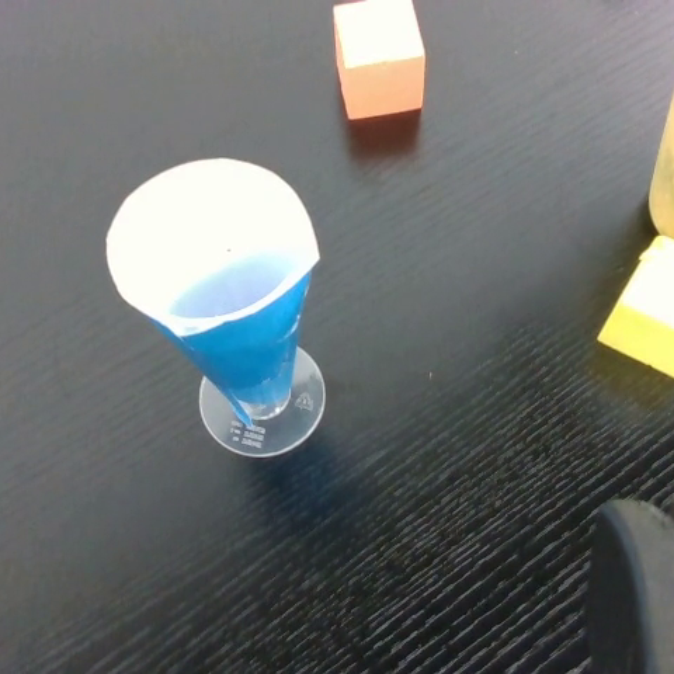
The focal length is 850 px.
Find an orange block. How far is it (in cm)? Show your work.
Pixel: (379, 48)
Edge pixels: (337, 64), (422, 49)
Size in pixels = √((422 − 337)² + (64 − 49)²) = 86 px
Actual size ≈ 3.9 cm
Distance from the camera = focal length × actual size / size in pixels = 850 × 3.9 / 86 = 38.5 cm
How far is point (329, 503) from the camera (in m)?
0.336
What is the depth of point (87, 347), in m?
0.371
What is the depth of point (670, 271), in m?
0.330
